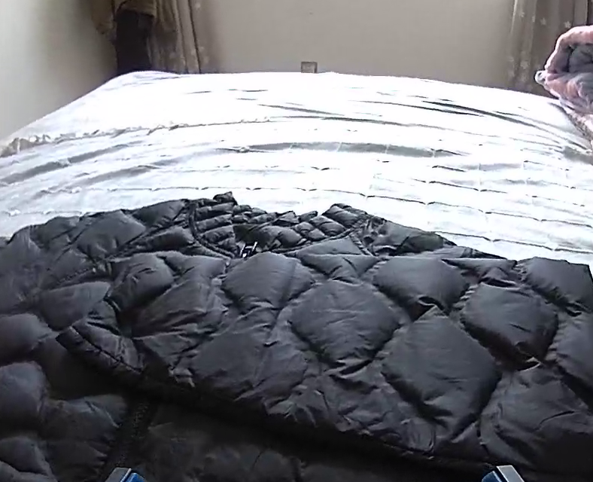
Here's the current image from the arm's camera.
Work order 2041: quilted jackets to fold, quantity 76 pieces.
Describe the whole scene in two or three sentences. A black quilted jacket lies folded on a bed with a pale, textured cover. Behind the bed is a plain light wall with curtains on both sides, and something pink and rolled or folded sits at the right edge. The tips of a gripper show at the bottom of the view.
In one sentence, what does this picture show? It shows a dark puffy jacket laid out on a bed with a white cover, seen from just above a gripper.
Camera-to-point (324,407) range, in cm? ~23.4cm
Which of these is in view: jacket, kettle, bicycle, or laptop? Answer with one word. Jacket
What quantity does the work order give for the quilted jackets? The work order gives a quantity of 76 pieces.
